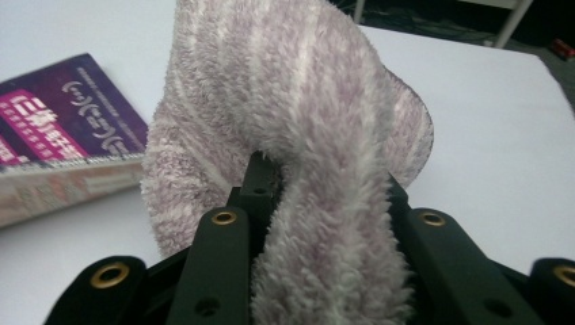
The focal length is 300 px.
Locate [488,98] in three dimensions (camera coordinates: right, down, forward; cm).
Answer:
(18.6, -5.9, 26.9)

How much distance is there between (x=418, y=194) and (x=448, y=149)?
0.055 m

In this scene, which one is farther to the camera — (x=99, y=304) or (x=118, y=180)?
(x=118, y=180)

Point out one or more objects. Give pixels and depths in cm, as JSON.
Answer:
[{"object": "magazine", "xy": [61, 127], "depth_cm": 21.9}, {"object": "cloth", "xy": [305, 136], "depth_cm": 7.4}]

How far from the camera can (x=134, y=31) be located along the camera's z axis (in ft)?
1.079

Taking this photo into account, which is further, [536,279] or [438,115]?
[438,115]

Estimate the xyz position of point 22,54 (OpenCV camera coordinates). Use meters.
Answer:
(-0.266, -0.108, 0.295)

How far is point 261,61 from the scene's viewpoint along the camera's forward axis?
0.278 ft

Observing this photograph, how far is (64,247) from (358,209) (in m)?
0.182

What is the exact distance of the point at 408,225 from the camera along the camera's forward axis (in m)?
0.073

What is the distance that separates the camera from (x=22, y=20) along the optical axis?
0.339 m

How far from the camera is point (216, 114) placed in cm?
9.9

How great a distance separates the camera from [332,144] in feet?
0.235

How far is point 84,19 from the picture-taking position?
0.345 metres

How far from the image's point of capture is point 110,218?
18.1 centimetres

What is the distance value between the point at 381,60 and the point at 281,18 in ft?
0.814

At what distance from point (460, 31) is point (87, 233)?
206.3 centimetres

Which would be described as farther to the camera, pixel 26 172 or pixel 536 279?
pixel 26 172
